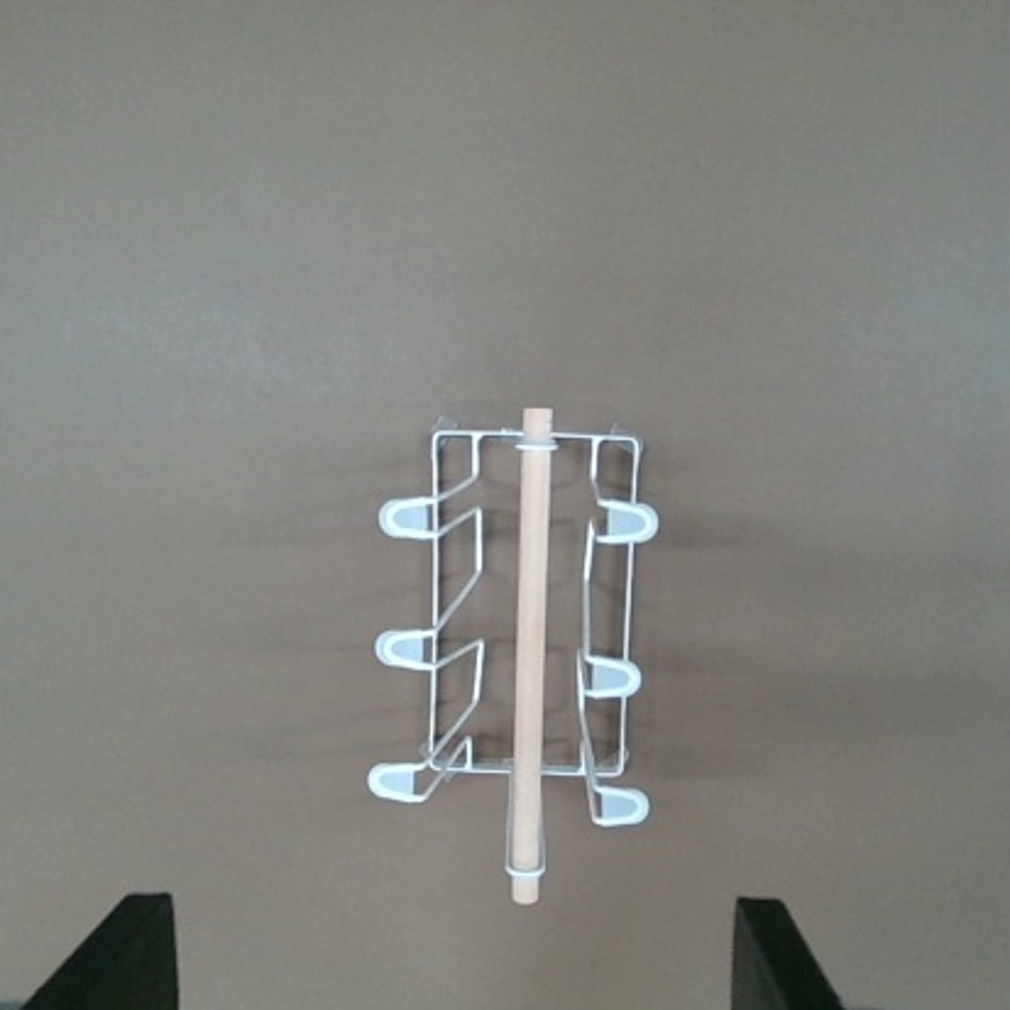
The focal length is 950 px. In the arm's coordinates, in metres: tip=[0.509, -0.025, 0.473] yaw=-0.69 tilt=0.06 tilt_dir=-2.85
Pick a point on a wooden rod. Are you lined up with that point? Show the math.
Wooden rod: pixel (536, 421)
Where the gripper would land: (513, 640)
Error right in the image: about 0.014 m
Error up in the image: about 0.105 m
Image right, in the arm's axes = (cos(yaw), sin(yaw)) = (cos(-0.69), sin(-0.69)) = (0.771, -0.637)
Image up, in the arm's axes = (-sin(yaw), cos(yaw)) = (0.637, 0.771)
Move = error right * image right + error up * image up = 0.014 * (0.771, -0.637) + 0.105 * (0.637, 0.771) = (0.078, 0.072) m
Goal = tip + move = (0.509, -0.025) + (0.078, 0.072) = (0.587, 0.047) m
Distance to move = sqrt(0.078^2 + 0.072^2) = 0.106 m
Lined up (within 0.02 m)? 0.106 >= 0.02, so no
